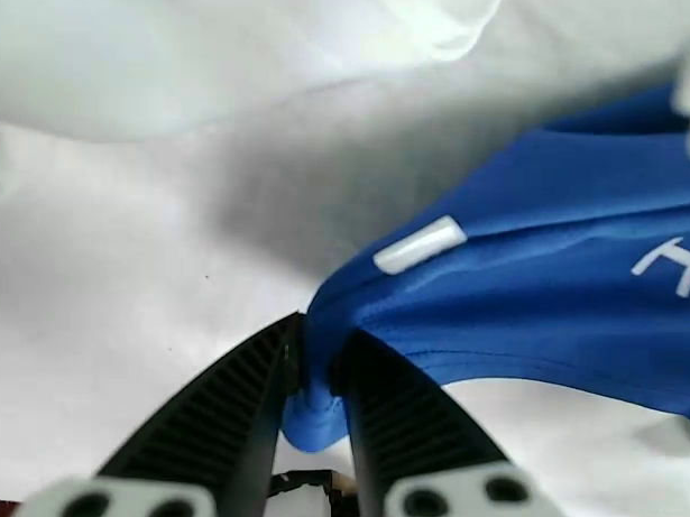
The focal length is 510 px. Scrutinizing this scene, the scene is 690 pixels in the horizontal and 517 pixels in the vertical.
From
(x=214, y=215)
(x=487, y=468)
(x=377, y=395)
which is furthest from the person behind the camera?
(x=214, y=215)

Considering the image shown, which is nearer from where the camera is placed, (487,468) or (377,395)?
(487,468)

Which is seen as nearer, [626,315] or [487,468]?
[487,468]

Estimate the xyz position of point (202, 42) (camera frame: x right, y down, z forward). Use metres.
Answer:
(-0.030, -0.046, 0.108)

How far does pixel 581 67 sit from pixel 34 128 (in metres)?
0.129

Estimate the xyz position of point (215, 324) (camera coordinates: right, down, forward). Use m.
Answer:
(-0.044, 0.023, 0.173)

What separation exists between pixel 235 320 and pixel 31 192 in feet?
0.232

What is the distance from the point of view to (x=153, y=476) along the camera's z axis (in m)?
0.080

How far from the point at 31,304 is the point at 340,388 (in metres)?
0.109

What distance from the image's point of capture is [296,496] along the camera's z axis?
264 millimetres

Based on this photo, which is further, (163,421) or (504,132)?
(504,132)

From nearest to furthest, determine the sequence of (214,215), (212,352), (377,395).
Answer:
(377,395)
(214,215)
(212,352)

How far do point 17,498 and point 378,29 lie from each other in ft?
0.974

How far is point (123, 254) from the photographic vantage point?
15.0 centimetres

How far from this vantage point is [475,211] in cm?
11.6

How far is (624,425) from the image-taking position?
22.8cm

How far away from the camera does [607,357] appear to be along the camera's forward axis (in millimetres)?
177

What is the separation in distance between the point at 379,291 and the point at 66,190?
87 mm

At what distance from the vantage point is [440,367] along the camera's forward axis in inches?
6.83

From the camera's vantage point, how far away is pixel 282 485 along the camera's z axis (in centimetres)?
26.3

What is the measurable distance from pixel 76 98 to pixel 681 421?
0.261 meters

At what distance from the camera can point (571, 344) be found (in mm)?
169

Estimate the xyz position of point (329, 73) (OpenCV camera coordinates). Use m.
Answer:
(-0.004, -0.041, 0.113)
